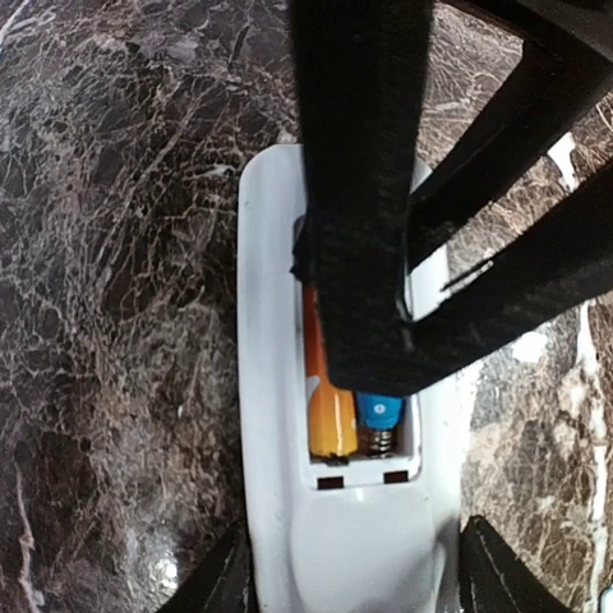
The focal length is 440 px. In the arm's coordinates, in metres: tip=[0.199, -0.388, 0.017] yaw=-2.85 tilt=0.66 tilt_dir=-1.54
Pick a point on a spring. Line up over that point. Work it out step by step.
Spring: at (381, 439)
Where the gripper would land: (359, 540)
Offset right in the picture ~ 0.003 m
Offset up in the picture ~ 0.025 m
Picture right, in the arm's axes = (cos(yaw), sin(yaw)) = (cos(-2.85), sin(-2.85)) = (-0.958, -0.287)
Picture up, in the arm's axes = (-sin(yaw), cos(yaw)) = (0.287, -0.958)
Move = offset right * picture right + offset up * picture up = 0.003 * (-0.958, -0.287) + 0.025 * (0.287, -0.958) = (0.004, -0.025) m
New position = tip + move = (0.199, -0.388) + (0.004, -0.025) = (0.203, -0.413) m
Length of the move = sqrt(0.004**2 + (-0.025)**2) = 0.025 m
Lined up before the move (within 0.02 m)? 0.025 >= 0.02, so no
